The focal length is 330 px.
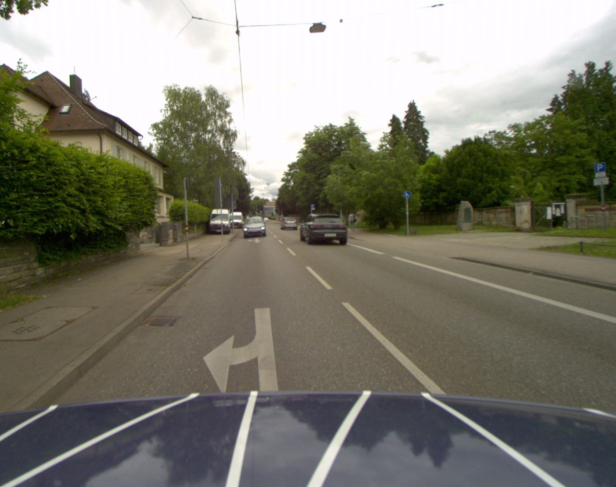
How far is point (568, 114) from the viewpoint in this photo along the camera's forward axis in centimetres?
4825

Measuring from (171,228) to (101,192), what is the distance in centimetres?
1065

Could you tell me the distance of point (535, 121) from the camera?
4801 cm

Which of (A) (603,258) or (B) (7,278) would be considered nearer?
(B) (7,278)

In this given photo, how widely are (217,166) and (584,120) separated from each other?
47.2m

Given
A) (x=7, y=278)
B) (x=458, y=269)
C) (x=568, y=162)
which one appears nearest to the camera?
(x=7, y=278)

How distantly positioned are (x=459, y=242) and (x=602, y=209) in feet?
29.9

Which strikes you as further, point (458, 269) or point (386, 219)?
point (386, 219)

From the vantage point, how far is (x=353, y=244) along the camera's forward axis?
53.2 feet

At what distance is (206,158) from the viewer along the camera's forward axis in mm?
32451

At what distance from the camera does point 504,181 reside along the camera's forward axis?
88.1ft

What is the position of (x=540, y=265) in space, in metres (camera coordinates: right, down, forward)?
(5.73, 0.52, 9.64)

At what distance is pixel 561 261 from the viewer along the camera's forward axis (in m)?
10.0

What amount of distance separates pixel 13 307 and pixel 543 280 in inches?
416

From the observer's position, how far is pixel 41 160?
20.2 feet

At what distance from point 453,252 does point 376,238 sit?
24.6 ft

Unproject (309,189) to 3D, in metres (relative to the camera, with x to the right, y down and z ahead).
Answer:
(-0.33, -9.49, 58.44)

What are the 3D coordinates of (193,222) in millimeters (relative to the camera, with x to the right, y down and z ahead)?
(-9427, -1681, 25803)

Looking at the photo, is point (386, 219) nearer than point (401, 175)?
No

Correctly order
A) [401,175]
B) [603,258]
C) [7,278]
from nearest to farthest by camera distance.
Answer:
1. [7,278]
2. [603,258]
3. [401,175]

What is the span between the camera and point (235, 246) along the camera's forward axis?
1976 centimetres

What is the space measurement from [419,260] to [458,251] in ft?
9.89

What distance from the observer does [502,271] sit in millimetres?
9325
